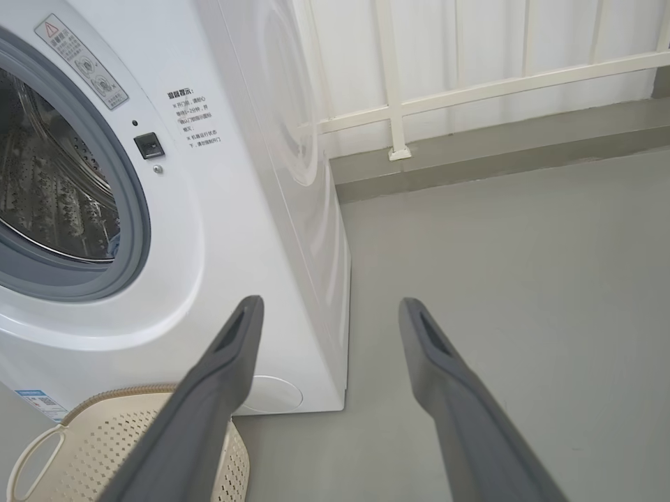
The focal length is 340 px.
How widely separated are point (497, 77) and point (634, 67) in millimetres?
358

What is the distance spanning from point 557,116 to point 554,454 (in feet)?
3.580

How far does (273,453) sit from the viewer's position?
0.516 metres

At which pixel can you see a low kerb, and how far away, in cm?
[537, 154], 101.2 cm

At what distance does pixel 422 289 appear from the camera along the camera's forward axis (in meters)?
0.738

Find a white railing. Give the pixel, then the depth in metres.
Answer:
(504, 88), 1.024 metres

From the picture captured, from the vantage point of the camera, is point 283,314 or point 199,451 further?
point 283,314

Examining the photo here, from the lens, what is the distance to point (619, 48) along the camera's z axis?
945 millimetres

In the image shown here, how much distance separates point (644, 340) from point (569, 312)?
4.23 inches

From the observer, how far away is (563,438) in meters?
0.450

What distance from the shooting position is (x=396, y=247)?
881mm

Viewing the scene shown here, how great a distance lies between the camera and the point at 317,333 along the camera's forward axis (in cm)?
43.2

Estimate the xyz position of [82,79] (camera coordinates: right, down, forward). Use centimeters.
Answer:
(-21.6, -14.7, 28.0)

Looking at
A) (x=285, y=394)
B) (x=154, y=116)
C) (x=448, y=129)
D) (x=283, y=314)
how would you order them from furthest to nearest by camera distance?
1. (x=448, y=129)
2. (x=285, y=394)
3. (x=283, y=314)
4. (x=154, y=116)

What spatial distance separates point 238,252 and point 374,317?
0.414m

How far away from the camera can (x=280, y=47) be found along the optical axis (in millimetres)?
429

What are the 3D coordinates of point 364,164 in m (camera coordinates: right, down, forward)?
(0.101, -0.289, 1.172)

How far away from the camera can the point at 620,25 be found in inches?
35.70

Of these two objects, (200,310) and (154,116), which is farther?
(200,310)
